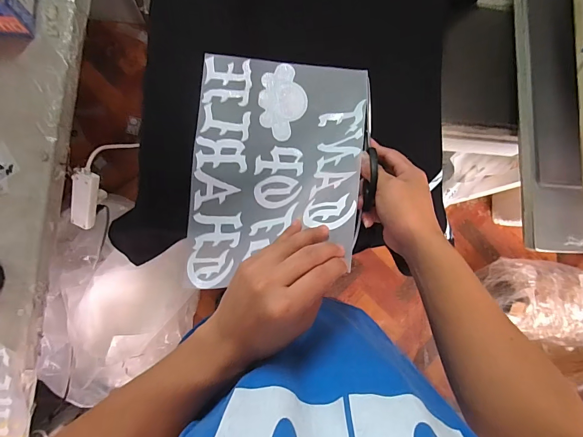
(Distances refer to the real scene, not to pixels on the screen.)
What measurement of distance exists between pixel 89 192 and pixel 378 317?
1.04 meters

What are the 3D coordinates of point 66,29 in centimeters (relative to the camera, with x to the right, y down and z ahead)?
(-38.3, -32.2, 57.9)

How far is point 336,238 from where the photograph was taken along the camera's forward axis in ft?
1.11

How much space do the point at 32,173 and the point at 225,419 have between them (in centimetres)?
51.7

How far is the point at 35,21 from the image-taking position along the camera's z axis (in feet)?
1.86

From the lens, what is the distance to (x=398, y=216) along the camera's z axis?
35.0 centimetres

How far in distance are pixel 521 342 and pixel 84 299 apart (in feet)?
2.96

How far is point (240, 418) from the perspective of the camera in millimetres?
233

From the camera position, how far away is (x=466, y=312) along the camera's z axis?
327mm

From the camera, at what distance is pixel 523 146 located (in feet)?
1.70

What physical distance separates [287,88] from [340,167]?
0.465 feet

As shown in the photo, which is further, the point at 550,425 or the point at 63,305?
the point at 63,305

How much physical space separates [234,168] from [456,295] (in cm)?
29.4

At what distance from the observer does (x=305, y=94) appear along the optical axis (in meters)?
0.46

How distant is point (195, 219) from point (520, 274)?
1257 millimetres

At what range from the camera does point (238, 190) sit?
438mm

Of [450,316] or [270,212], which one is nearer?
[450,316]

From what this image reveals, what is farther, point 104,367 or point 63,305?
point 104,367

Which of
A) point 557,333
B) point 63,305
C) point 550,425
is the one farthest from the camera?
point 557,333

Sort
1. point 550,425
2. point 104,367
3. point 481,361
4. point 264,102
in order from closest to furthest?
point 550,425 < point 481,361 < point 264,102 < point 104,367

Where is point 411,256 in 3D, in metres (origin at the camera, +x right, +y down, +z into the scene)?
(0.127, 0.041, 0.360)

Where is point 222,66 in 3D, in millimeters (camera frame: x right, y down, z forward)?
(-92, -203, 453)

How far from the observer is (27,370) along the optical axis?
51.7cm
